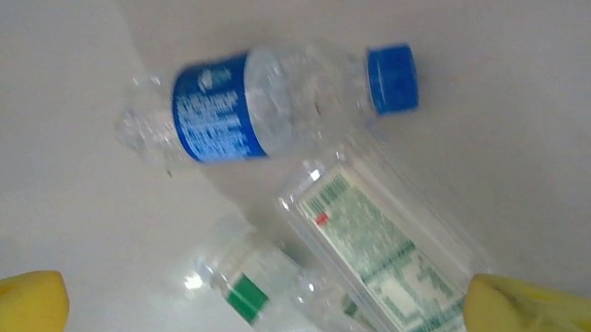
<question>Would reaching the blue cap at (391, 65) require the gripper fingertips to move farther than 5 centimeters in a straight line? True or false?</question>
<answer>true</answer>
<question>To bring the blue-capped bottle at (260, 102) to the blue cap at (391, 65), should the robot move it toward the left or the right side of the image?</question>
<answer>right</answer>
